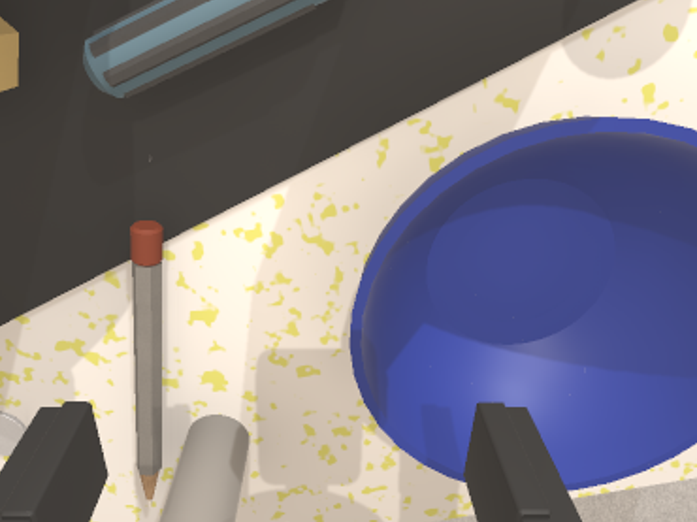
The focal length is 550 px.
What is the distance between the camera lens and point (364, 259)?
0.182 metres

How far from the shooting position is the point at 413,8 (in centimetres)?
14.7

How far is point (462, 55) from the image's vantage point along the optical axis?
0.153 m

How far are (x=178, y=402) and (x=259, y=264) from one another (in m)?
0.068

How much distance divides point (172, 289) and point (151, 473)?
7.8cm

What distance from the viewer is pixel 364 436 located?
21.7cm

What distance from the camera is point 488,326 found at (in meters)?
0.191

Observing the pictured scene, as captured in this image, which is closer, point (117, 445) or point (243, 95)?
point (243, 95)

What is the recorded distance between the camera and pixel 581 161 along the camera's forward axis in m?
0.157

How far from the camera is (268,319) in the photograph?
19.2 cm

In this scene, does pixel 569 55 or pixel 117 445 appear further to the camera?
pixel 117 445

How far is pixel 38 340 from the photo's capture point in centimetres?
19.3

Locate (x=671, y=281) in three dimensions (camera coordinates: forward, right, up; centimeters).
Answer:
(17.1, 9.8, -0.6)

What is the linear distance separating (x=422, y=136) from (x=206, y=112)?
0.212ft

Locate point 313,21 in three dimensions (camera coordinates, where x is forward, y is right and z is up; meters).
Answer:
(0.148, -0.010, 0.065)

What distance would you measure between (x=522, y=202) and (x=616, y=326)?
0.177 feet

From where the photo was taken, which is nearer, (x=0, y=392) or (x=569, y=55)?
(x=569, y=55)
